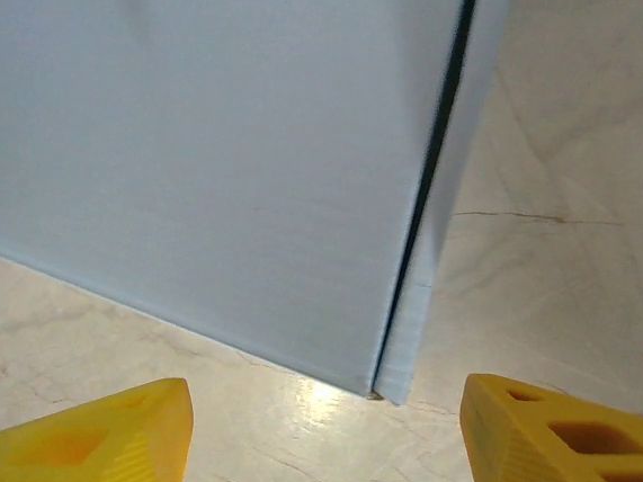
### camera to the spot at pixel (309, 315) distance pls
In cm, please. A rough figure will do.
14

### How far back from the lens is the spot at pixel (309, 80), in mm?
127

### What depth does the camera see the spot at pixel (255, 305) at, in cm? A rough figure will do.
14

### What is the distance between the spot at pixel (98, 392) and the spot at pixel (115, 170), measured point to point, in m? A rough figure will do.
0.09

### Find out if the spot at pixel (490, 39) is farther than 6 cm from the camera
Yes.

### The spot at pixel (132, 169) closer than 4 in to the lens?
No.

